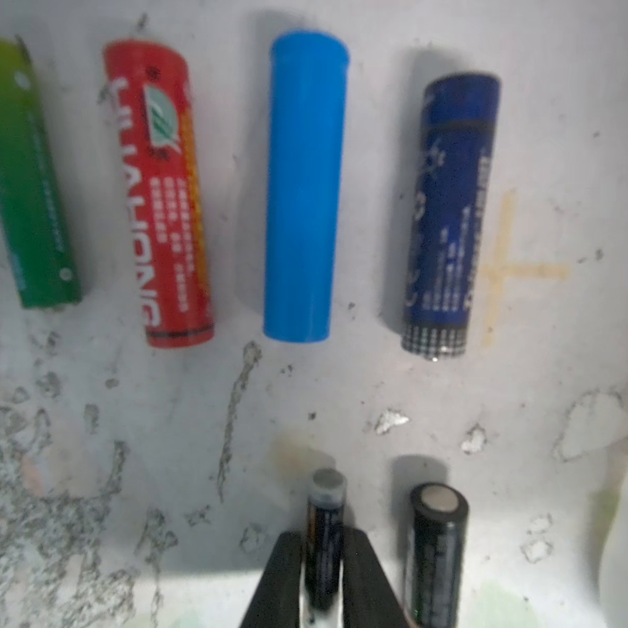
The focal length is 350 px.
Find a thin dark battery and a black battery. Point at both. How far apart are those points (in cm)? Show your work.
Thin dark battery: at (324, 511), depth ~ 8.4 cm
Black battery: at (436, 543), depth ~ 8.3 cm
Offset in the image plane ~ 2.7 cm
Depth offset = 8.4 - 8.3 = 0.1 cm
Distance = sqrt(offset in the image plane**2 + depth offset**2) = sqrt(2.7**2 + 0.1**2) = 2.7 cm
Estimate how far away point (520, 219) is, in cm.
7.6
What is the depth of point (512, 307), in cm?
8.1
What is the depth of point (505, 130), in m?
0.072
